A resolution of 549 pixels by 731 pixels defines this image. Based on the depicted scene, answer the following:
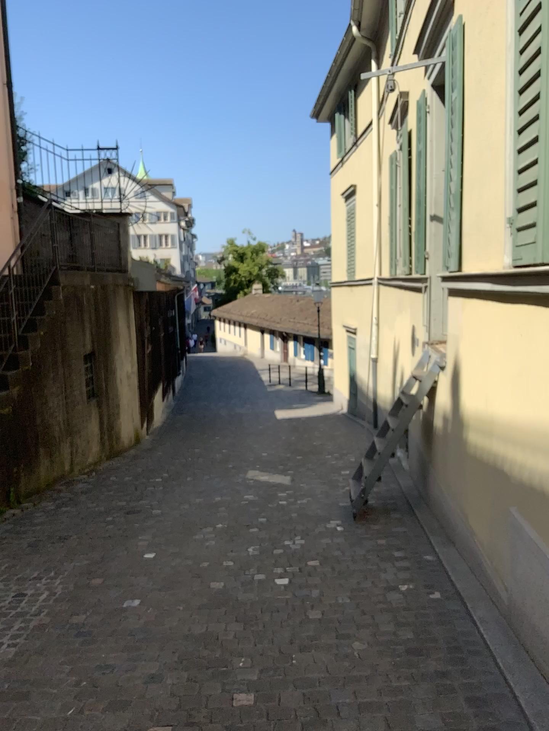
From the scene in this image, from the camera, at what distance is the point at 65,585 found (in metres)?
3.98

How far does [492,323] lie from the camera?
328cm

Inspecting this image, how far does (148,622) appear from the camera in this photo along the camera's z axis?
11.0 ft

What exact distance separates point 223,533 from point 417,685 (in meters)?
2.58

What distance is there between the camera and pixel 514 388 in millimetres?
2877

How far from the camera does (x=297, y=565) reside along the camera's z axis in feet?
13.6

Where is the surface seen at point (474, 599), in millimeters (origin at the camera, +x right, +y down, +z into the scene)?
(1080, 1284, 3340)

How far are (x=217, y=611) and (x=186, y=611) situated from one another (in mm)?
181

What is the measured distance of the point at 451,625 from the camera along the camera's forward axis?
3.15m

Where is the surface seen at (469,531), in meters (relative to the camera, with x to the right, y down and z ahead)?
(1.19, 1.03, 3.78)

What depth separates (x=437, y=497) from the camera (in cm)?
474

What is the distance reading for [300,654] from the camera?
294 cm

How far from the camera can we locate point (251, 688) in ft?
8.71

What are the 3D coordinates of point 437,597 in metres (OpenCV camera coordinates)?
(0.92, 1.33, 3.51)

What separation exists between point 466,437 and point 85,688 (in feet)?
8.42
